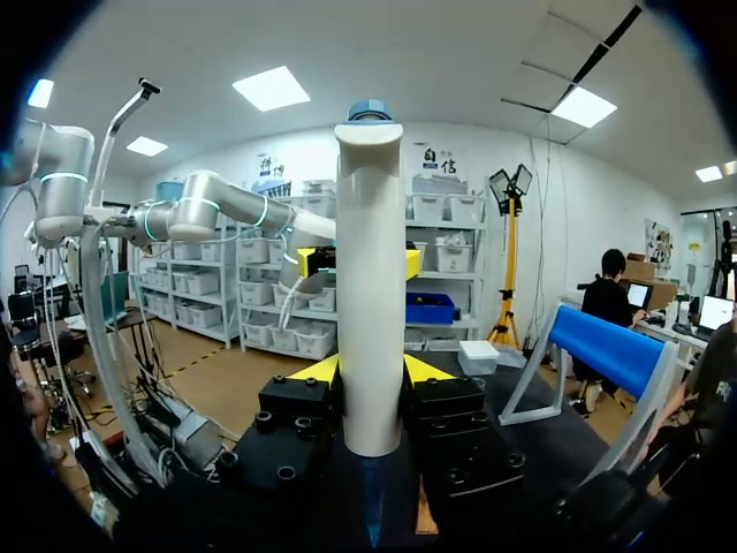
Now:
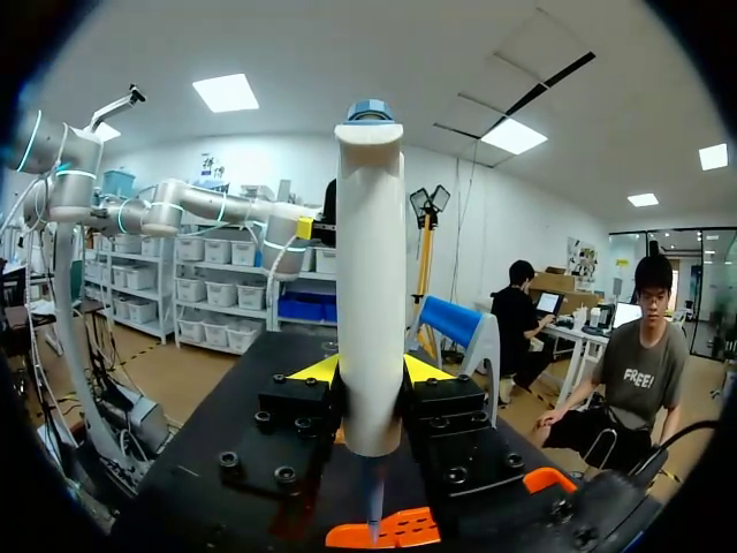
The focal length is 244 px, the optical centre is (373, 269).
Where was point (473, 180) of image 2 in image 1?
[550, 159]
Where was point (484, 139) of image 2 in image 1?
[554, 113]
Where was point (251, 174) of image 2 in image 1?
[315, 169]
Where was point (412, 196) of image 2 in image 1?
[491, 179]
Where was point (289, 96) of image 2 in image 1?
[341, 83]
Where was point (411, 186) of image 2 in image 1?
[487, 168]
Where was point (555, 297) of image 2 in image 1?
[644, 289]
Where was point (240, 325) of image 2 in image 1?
[310, 328]
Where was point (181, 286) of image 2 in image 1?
[245, 290]
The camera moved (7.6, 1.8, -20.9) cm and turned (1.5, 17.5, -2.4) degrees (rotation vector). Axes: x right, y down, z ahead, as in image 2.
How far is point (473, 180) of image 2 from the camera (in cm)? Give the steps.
In image 1: (550, 159)
Lens distortion: too large to triangulate
Estimated depth ~ 296.5 cm
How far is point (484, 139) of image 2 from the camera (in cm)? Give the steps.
In image 1: (554, 113)
Lens distortion: too large to triangulate
Estimated depth ~ 229.4 cm
